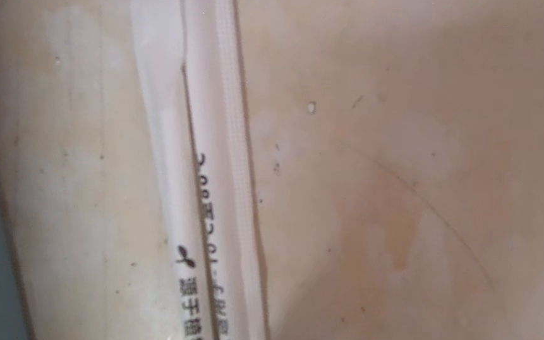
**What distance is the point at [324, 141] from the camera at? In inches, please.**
3.9 inches

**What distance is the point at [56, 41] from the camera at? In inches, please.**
4.2 inches

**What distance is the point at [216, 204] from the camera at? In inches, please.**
4.0 inches

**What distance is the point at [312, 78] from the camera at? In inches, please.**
3.9 inches

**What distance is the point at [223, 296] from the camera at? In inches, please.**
4.1 inches

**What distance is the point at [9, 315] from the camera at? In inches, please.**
4.2 inches

